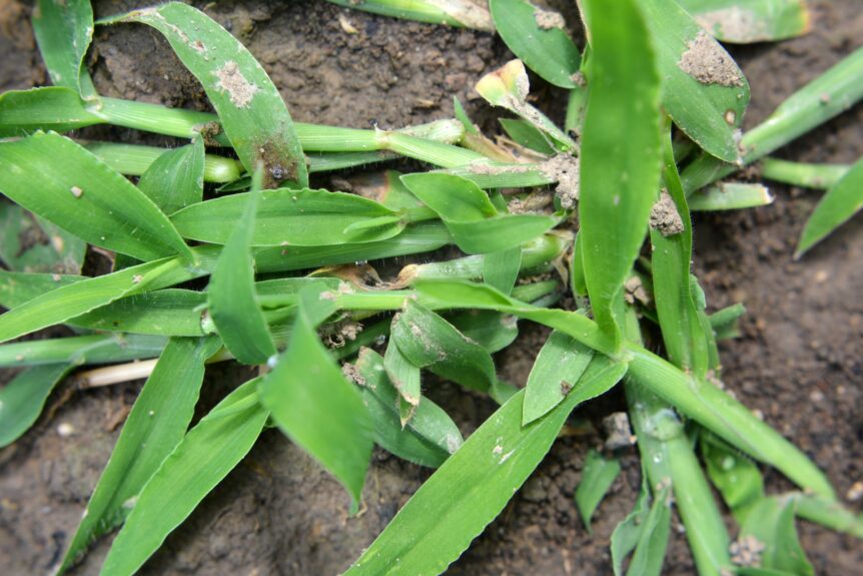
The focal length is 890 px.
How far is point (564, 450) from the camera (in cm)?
20.7
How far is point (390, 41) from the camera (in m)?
0.196
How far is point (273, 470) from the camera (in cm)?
20.0
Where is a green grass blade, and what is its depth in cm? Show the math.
Pixel: (676, 274)
Opposite edges: (666, 134), (686, 369)
Apparent size = √((686 − 666)² + (369 − 134)²) = 236 px
True size ≈ 4.9 cm
Distance from the camera = focal length × true size / apparent size = 890 × 4.9 / 236 = 18.5 cm
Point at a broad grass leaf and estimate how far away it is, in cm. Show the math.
Pixel: (291, 218)
Opposite edges: (171, 218), (399, 218)
Apparent size = 399 − 171 = 228 px
True size ≈ 4.5 cm
Distance from the camera = focal length × true size / apparent size = 890 × 4.5 / 228 = 17.6 cm
